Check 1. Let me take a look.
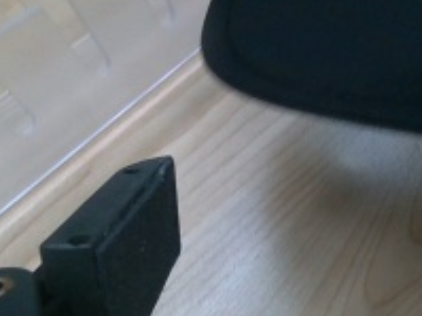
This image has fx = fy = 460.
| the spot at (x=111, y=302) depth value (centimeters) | 7.6 |
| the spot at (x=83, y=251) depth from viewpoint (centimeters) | 7.2 |
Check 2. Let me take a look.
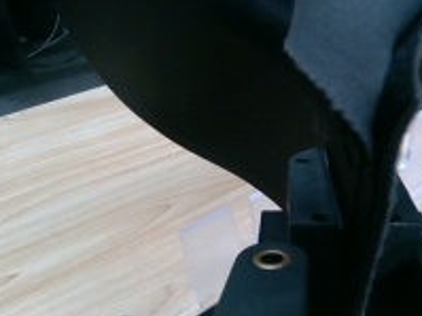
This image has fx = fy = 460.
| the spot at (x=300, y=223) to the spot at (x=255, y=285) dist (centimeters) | 1.6 |
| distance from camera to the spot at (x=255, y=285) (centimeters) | 6.8 |
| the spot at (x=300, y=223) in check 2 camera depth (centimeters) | 7.9 |
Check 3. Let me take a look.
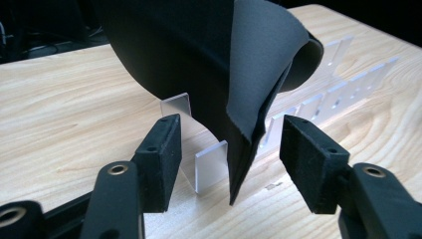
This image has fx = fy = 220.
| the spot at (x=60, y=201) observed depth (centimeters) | 21.7 |
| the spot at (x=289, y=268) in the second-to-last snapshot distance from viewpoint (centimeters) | 7.1 |
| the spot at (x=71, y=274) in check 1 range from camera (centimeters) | 7.3 |
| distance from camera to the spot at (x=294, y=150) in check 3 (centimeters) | 9.5 |
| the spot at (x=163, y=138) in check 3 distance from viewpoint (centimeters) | 8.2 |
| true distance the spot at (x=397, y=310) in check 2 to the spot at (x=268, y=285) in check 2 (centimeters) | 2.9 |
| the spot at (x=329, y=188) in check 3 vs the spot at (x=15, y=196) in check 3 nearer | spot at (x=329, y=188) in check 3 |
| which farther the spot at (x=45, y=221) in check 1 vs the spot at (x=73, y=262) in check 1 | spot at (x=45, y=221) in check 1 |
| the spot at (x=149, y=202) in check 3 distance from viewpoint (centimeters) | 7.8 |
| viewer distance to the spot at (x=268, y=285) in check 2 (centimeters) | 6.8 |
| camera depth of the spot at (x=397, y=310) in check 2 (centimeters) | 7.9 |
